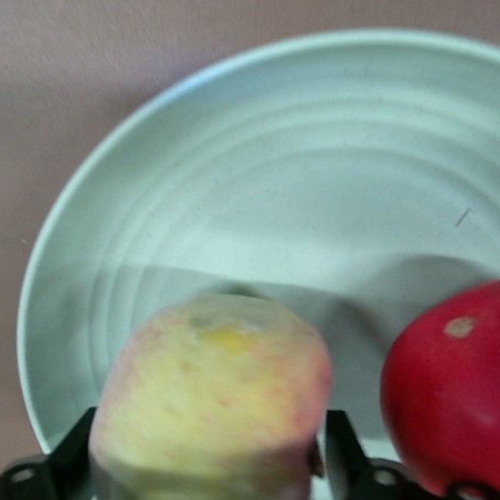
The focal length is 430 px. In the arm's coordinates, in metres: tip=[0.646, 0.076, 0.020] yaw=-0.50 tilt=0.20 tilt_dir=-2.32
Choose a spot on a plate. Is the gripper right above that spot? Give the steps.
Plate: pixel (355, 176)
Where the gripper would land: (224, 398)
Offset right in the image ~ 0.047 m
Offset up in the image ~ 0.091 m
Image right, in the arm's axes = (cos(yaw), sin(yaw)) = (cos(-0.50), sin(-0.50)) = (0.878, -0.479)
Image up, in the arm's axes = (-sin(yaw), cos(yaw)) = (0.479, 0.878)
Move = offset right * image right + offset up * image up = 0.047 * (0.878, -0.479) + 0.091 * (0.479, 0.878) = (0.085, 0.057) m
Goal = tip + move = (0.646, 0.076) + (0.085, 0.057) = (0.731, 0.133) m
Length of the move = sqrt(0.085**2 + 0.057**2) = 0.102 m
Lined up (within 0.02 m)? 0.102 >= 0.02, so no
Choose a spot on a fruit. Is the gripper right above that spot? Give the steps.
Fruit: pixel (213, 408)
Where the gripper would land: (224, 398)
Offset right in the image ~ 0.004 m
Offset up in the image ~ 0.039 m, after correcting for the viewing angle (in raw pixels, the point is below the landing spot)
Image right, in the arm's axes = (cos(yaw), sin(yaw)) = (cos(-0.50), sin(-0.50)) = (0.878, -0.479)
Image up, in the arm's axes = (-sin(yaw), cos(yaw)) = (0.479, 0.878)
Move = offset right * image right + offset up * image up = 0.004 * (0.878, -0.479) + 0.039 * (0.479, 0.878) = (0.022, 0.032) m
Goal = tip + move = (0.646, 0.076) + (0.022, 0.032) = (0.668, 0.108) m
Length of the move = sqrt(0.022**2 + 0.032**2) = 0.039 m
Lined up (within 0.02 m)? 0.039 >= 0.02, so no
